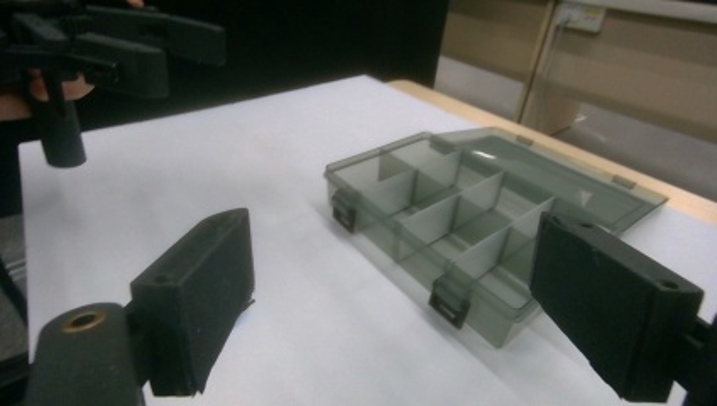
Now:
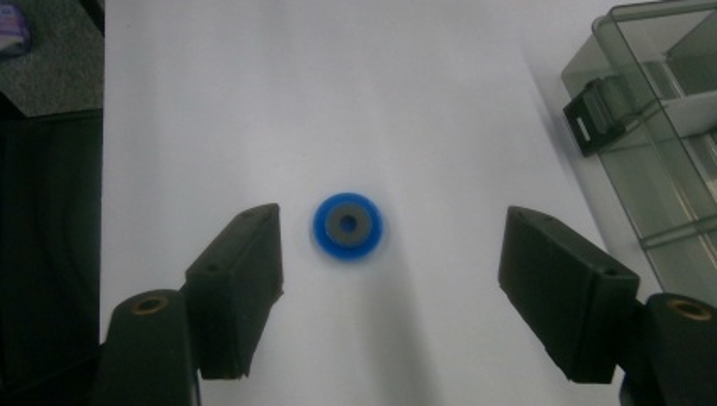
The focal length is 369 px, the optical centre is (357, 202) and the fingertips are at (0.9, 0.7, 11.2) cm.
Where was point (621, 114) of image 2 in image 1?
[348, 203]
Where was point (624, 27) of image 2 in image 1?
[340, 173]
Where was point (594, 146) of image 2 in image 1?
[350, 225]
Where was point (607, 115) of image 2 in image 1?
[344, 207]
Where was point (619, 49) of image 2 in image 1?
[338, 181]
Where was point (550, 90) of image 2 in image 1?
[324, 211]
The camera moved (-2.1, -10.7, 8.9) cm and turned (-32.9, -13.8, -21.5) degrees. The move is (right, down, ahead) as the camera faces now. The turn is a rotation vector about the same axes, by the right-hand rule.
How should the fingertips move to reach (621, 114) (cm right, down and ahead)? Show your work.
In image 1: (348, 203)
Lens distortion: small
Corrected for the turn = (348, 203) rotated by (32.9, 13.8, 21.5) degrees = (492, -19)
Shift in y = -19 − 114 = -133 px
Pixels from centre = -19 − 202 = -221 px
Depth = (focal length × move down − pixels from centre × move ahead) ÷ shift = (369 × (-10.7) − (-221) × 8.9) ÷ (-133) = (-3948.3 − (-1966.9)) ÷ (-133) = -1981.4 ÷ (-133) = 14.9 cm
Right of the camera = (x − centre x) × depth ÷ focal length = (621 − 357) × 14.9 ÷ 369 = 10.7 cm
Down from the camera = (y − centre y) × depth ÷ focal length = (114 − 202) × 14.9 ÷ 369 = -3.6 cm
From the fingertips = (right, down, depth) − fingertips = (10.7, -3.6, 14.9) − (0.9, 0.7, 11.2) = (9.8, -4.3, 3.7) cm
Between the fingers? no
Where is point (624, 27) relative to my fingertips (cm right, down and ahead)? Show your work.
In image 1: (340, 173)
Lens distortion: small
Corrected for the turn = (340, 173) rotated by (32.9, 13.8, 21.5) degrees = (501, -65)
Shift in x = 501 − 624 = -123 px
Pixels from centre = 501 − 357 = 144 px
Depth = (focal length × move right − pixels from centre × move ahead) ÷ shift = (369 × (-2.1) − 144 × 8.9) ÷ (-123) = (-774.9 − 1281.6) ÷ (-123) = -2056.5 ÷ (-123) = 16.7 cm
Right of the camera = (x − centre x) × depth ÷ focal length = (624 − 357) × 16.7 ÷ 369 = 12.1 cm
Down from the camera = (y − centre y) × depth ÷ focal length = (27 − 202) × 16.7 ÷ 369 = -7.9 cm
From the fingertips = (right, down, depth) − fingertips = (12.1, -7.9, 16.7) − (0.9, 0.7, 11.2) = (11.2, -8.6, 5.5) cm
Between the fingers? no
